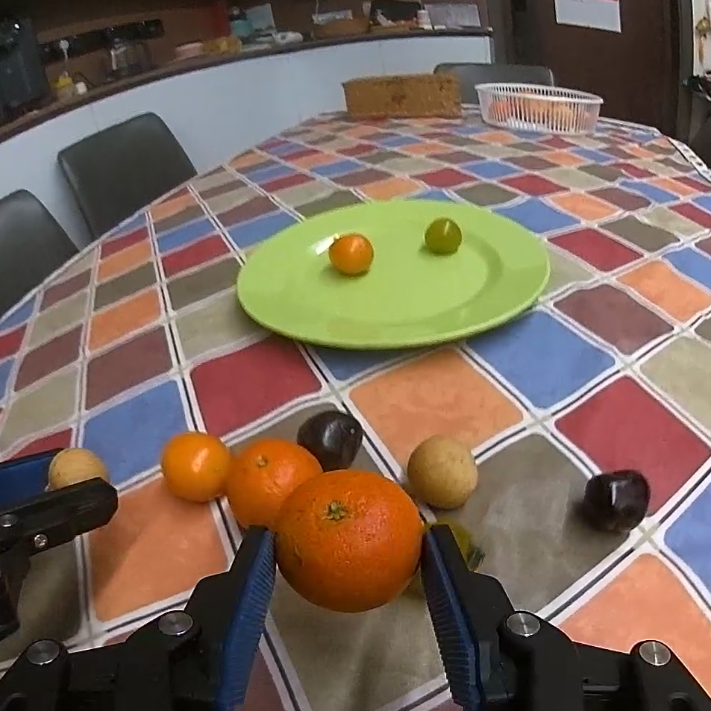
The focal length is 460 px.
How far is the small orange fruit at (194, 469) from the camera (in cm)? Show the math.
Real span ≈ 3.0 cm
Edges: (188, 500), (202, 433)
Span in pixels = √((202 − 188)² + (500 − 433)²) = 68 px
Distance = focal length × real span ÷ span in pixels = 460 × 3.0 ÷ 68 = 20.3 cm
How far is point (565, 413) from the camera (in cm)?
20.9
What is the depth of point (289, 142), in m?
0.781
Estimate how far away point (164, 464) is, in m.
0.194
